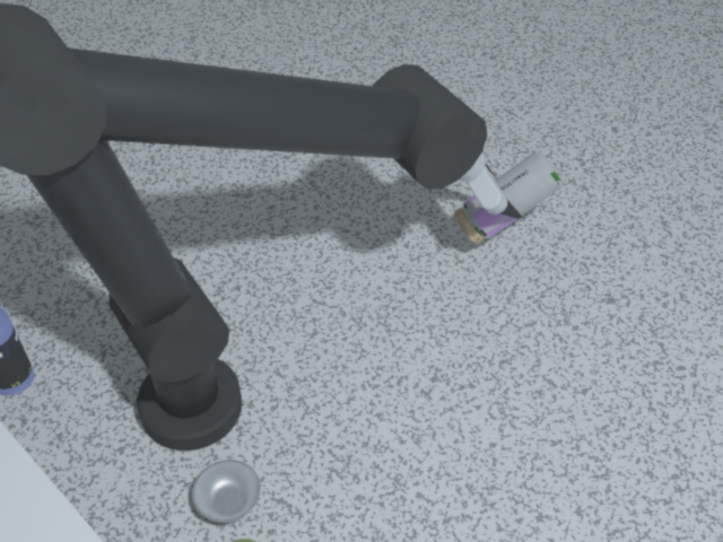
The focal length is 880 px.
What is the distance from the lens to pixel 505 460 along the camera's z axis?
1.087m

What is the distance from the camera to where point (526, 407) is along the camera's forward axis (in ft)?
3.737

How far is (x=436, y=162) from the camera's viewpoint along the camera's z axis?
95.4cm

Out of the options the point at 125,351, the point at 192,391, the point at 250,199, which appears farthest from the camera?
the point at 250,199

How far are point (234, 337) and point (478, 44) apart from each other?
2.675 ft

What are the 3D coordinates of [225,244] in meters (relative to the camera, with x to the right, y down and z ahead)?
(-0.206, -0.040, 1.335)

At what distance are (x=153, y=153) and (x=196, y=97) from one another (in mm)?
734

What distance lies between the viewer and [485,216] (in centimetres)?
123.0

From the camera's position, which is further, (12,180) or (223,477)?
(12,180)

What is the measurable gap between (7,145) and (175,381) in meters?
0.386

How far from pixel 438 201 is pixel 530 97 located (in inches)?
12.81

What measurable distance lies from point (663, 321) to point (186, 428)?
2.191ft

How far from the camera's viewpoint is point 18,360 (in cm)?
112.2

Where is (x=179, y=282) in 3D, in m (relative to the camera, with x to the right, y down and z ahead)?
(-0.194, 0.013, 0.936)

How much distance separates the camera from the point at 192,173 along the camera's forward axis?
1.444 meters

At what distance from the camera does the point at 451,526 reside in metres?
1.028

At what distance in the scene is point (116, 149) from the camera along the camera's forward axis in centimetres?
148.4

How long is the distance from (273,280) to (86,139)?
1.925 feet

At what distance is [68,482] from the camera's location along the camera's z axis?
3.499 ft

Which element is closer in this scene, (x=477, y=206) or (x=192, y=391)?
(x=192, y=391)

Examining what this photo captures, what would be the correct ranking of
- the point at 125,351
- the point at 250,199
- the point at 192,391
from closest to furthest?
the point at 192,391 < the point at 125,351 < the point at 250,199

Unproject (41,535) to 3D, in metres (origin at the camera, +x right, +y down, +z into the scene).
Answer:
(-0.252, 0.208, 0.692)
